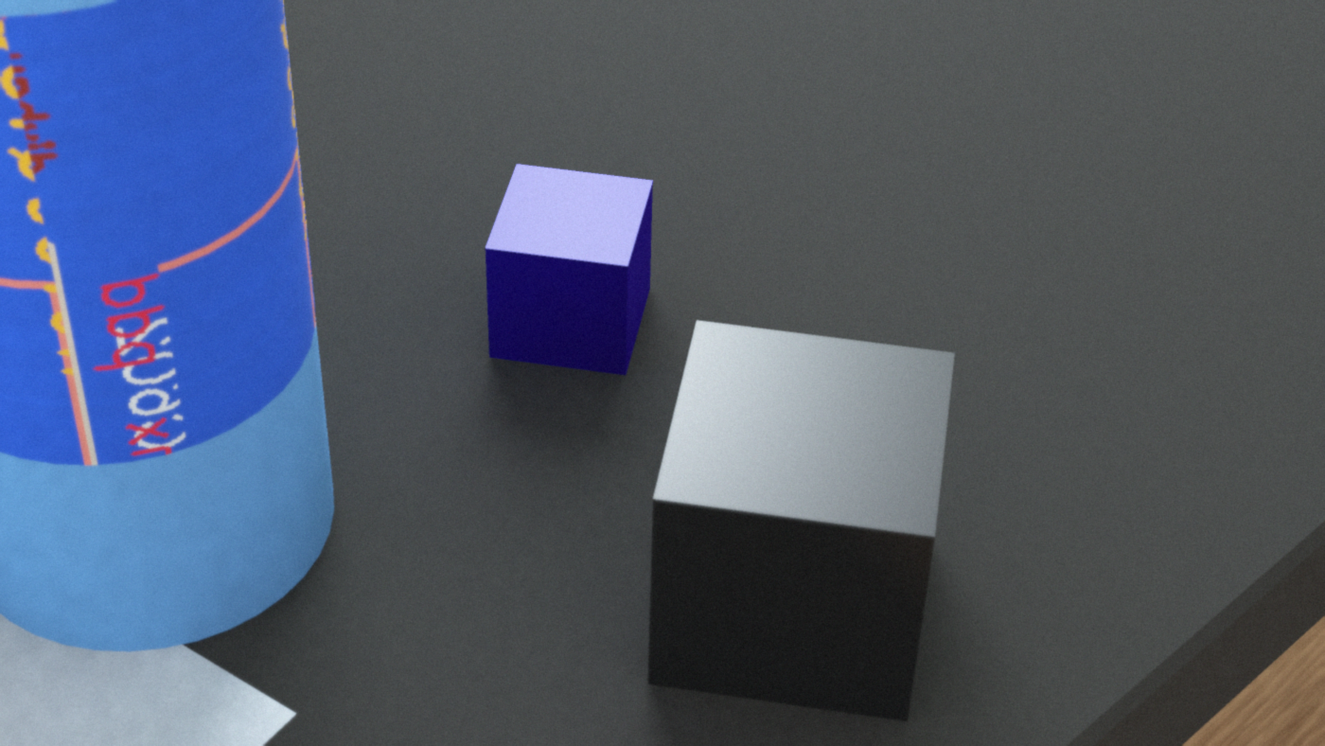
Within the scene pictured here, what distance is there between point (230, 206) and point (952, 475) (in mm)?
138

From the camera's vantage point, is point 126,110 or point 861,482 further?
point 861,482

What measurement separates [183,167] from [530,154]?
0.158 m

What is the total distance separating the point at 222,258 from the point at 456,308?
10.6 cm

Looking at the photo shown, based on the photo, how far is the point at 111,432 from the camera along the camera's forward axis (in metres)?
0.317

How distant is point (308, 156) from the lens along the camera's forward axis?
44.6cm

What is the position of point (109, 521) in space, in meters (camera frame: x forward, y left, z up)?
(0.328, 0.081, -0.022)

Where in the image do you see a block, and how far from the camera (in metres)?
[569, 269], 0.385 metres

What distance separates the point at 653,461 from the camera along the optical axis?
15.05 inches

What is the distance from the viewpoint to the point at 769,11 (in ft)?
1.606

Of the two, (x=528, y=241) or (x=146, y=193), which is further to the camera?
(x=528, y=241)

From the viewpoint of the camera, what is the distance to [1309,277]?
42.4 centimetres

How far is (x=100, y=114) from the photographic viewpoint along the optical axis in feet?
0.929

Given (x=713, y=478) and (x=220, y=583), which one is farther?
(x=220, y=583)

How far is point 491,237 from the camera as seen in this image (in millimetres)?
387

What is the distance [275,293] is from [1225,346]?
180 millimetres

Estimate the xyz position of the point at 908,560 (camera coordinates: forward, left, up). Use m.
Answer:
(0.318, -0.035, -0.027)

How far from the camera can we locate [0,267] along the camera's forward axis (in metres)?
0.297
